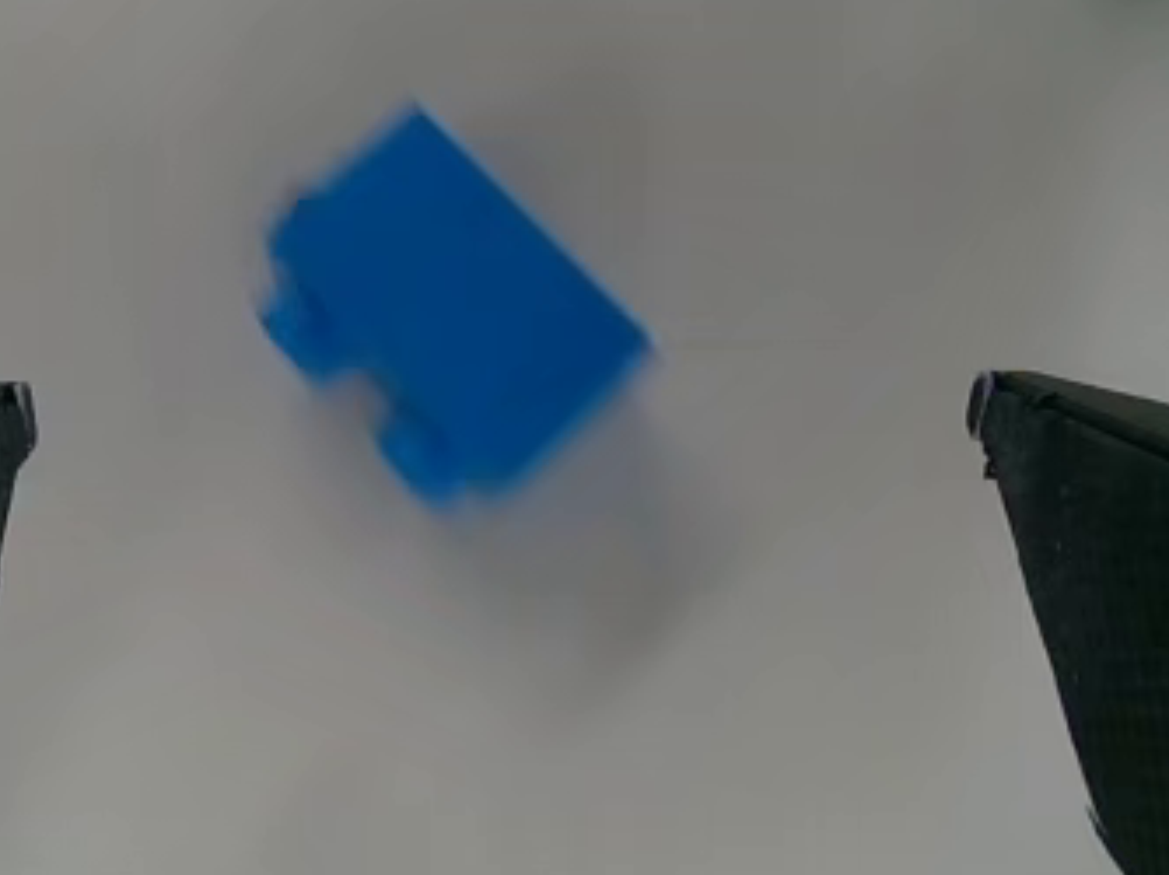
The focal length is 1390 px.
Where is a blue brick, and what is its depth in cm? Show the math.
Position in the image: (421, 285)
Endpoints: (316, 189), (558, 442)
Size in the image = sqrt((558 - 316)^2 + (442 - 189)^2) = 350 px
Real size: about 3.1 cm
Distance = focal length * real size / size in the image = 1390 * 3.1 / 350 = 12.3 cm
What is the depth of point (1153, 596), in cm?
8.0
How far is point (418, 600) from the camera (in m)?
0.128
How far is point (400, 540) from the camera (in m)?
0.129
